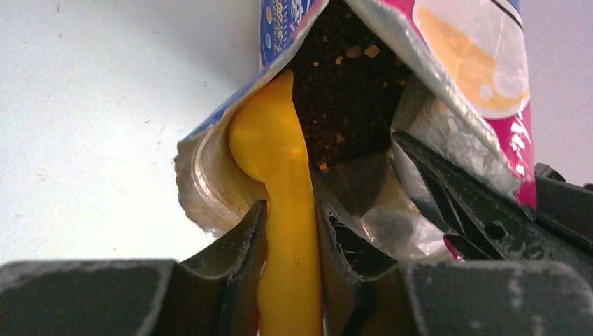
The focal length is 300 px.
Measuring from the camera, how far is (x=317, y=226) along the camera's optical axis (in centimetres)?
12.2

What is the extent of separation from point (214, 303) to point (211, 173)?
112 mm

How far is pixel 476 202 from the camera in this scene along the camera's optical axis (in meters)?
0.156

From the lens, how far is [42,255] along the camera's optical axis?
0.197 meters

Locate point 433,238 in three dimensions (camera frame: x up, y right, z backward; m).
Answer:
(-0.055, 0.107, -0.237)

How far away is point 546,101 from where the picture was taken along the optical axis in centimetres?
61.9

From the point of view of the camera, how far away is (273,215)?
12.1 centimetres

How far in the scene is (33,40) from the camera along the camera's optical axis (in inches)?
6.65

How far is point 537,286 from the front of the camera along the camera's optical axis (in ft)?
0.105

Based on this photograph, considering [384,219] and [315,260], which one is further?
[384,219]

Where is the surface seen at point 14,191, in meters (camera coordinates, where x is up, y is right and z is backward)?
(-0.014, -0.171, -0.179)

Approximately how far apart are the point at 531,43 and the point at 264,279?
73.8 cm

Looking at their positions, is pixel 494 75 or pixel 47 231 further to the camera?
pixel 47 231

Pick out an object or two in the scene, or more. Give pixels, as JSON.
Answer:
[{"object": "orange scoop", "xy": [280, 147]}]

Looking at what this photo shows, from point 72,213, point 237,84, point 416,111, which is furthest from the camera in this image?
point 237,84

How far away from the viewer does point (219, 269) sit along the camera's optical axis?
68 millimetres

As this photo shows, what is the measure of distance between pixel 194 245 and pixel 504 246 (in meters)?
0.251

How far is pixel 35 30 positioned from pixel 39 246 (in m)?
0.134
